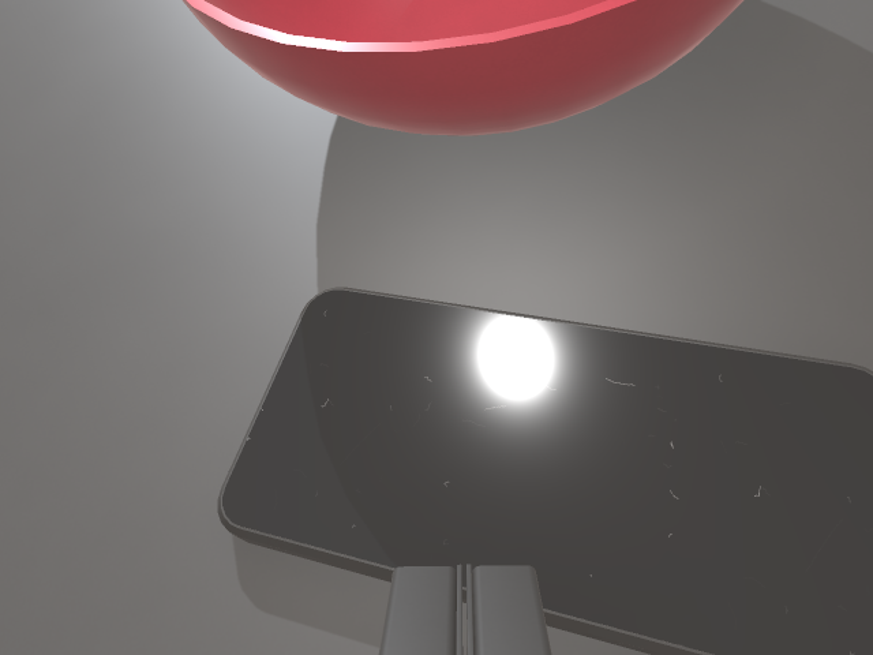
Gripper needs to go left or right to reach the phone? Answer in a sentence.
Aligning the TCP with the phone requires a shift to the right.
To get the tool pointing straight at the point at (764, 67), which way do I go and by how much? (Unit: cm) Answer in a sentence.
You point straight at the point at (764, 67) after moving 9 cm right and 10 cm up.
Determine how far the end effector tips are from the point at (318, 299). (Unit: cm) Answer in a sentence.
Measured at the fingertips, my distance to the point at (318, 299) is 9 cm.
How far should I advance the hand so its fingertips are level with the phone? (Unit: cm) Answer in a sentence.
Projected onto the approach axis, the distance from the fingertips to the phone comes to 3 cm.
How far does the arm still need to advance before the fingertips are even with the point at (764, 67)? (Unit: cm) Answer in a sentence.
In the gripper's forward direction, the gap from the tips to the point at (764, 67) measures 12 cm.
